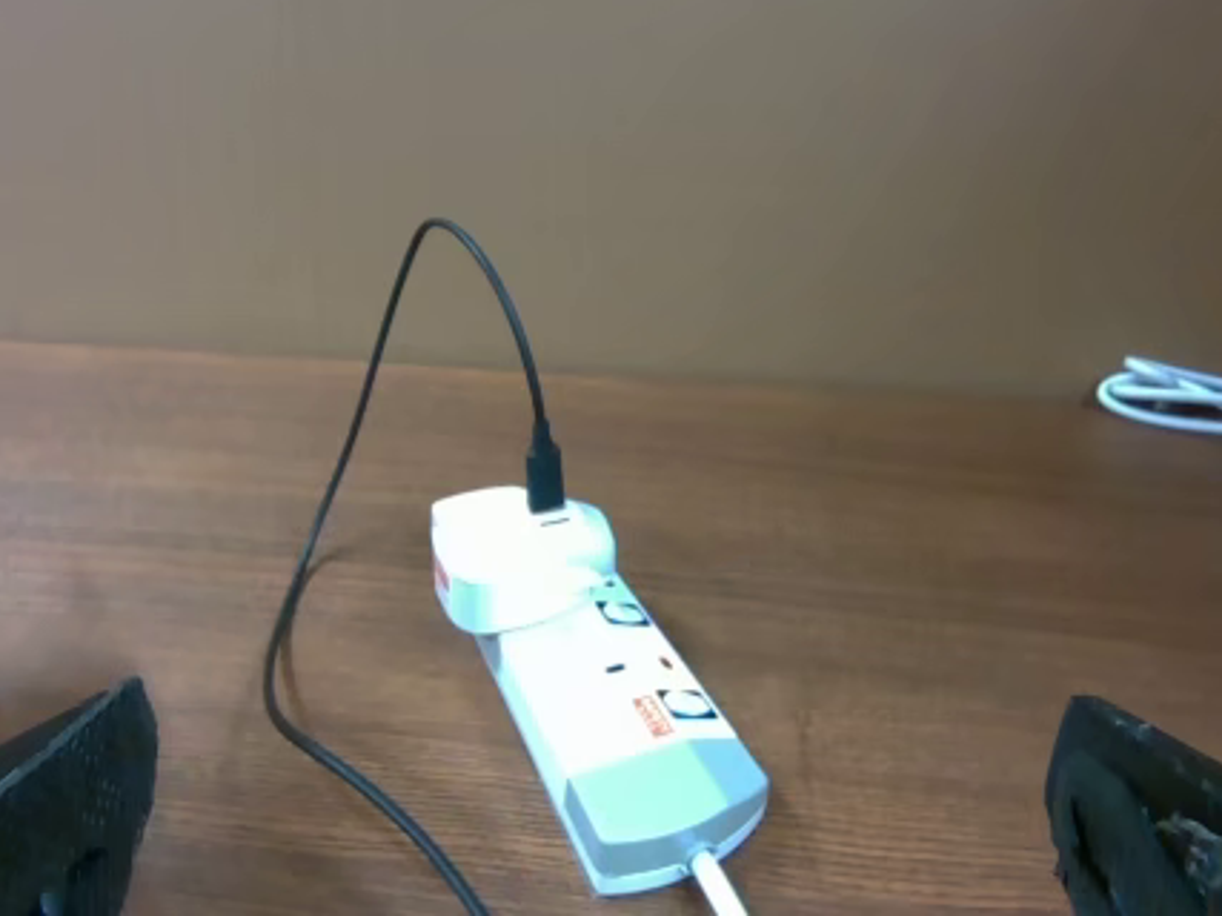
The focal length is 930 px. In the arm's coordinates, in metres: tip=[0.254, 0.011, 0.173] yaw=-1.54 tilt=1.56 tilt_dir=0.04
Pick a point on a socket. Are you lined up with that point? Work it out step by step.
Socket: at (599, 702)
Going straight down, the gripper lands: below the image
Offset right in the image ~ 0.005 m
Offset up in the image ~ 0.177 m
Image right, in the arm's axes = (cos(yaw), sin(yaw)) = (cos(-1.54), sin(-1.54)) = (0.031, -1.000)
Image up, in the arm's axes = (-sin(yaw), cos(yaw)) = (1.000, 0.031)
Move = offset right * image right + offset up * image up = 0.005 * (0.031, -1.000) + 0.177 * (1.000, 0.031) = (0.177, 0.000) m
New position = tip + move = (0.254, 0.011) + (0.177, 0.000) = (0.431, 0.011) m
Distance to move = sqrt(0.177**2 + 0.000**2) = 0.177 m
Lined up (within 0.02 m)? 0.177 >= 0.02, so no
